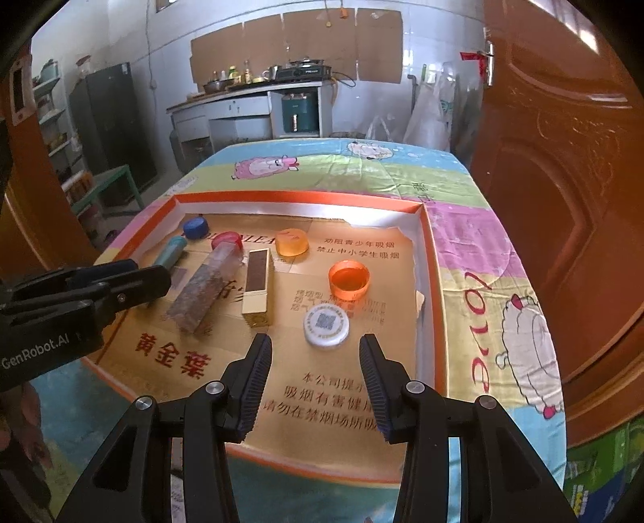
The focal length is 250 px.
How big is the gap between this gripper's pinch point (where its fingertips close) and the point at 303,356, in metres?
0.03

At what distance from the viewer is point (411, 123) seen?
1197 mm

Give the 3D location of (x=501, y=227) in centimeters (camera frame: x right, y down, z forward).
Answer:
(23.5, -6.1, 25.1)

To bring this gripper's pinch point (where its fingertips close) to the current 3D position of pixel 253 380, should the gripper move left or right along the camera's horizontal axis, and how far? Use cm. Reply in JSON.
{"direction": "left", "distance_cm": 2.5}

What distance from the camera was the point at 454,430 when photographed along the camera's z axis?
6.2cm

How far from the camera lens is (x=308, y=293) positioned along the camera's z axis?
18.7cm

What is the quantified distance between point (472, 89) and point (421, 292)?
1.59m

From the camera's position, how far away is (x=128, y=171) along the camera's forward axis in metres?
1.09

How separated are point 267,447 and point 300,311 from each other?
9.6 centimetres

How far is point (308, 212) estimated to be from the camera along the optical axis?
0.25 metres

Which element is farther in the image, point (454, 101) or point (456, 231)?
point (454, 101)

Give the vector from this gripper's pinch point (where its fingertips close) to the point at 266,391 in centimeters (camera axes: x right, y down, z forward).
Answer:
(-3.3, 3.5, 1.1)

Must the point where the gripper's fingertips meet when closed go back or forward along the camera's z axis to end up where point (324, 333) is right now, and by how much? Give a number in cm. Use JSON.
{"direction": "forward", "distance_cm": 2.1}

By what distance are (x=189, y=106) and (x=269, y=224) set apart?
1.79 m

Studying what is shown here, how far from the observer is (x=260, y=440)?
4.68 inches

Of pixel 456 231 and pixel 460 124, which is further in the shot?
pixel 460 124

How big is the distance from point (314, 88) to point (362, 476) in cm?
167.2

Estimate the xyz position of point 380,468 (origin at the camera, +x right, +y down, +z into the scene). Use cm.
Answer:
(3.4, 10.7, 10.3)

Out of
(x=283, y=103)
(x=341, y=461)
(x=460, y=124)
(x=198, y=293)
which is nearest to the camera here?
(x=341, y=461)

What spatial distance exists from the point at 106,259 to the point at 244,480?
12.35 inches

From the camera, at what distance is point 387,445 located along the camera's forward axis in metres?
0.11

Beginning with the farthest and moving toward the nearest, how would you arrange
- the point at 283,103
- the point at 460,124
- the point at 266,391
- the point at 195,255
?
the point at 283,103 → the point at 460,124 → the point at 195,255 → the point at 266,391

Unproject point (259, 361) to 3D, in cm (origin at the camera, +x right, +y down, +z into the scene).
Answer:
(-2.4, 3.6, 9.7)

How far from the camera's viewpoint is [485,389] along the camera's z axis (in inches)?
5.02

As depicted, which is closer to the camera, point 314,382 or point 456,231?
point 314,382

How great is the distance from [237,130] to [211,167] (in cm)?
166.6

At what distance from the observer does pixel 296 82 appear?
114.7 cm
